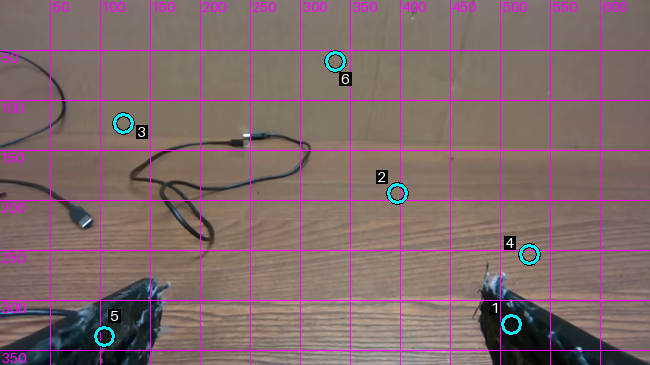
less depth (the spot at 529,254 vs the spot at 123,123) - The spot at 529,254
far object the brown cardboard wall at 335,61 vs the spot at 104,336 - The brown cardboard wall at 335,61
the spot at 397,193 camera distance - 48 cm
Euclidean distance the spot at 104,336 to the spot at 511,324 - 10 cm
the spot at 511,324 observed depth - 8 cm
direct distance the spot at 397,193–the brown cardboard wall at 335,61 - 25 cm
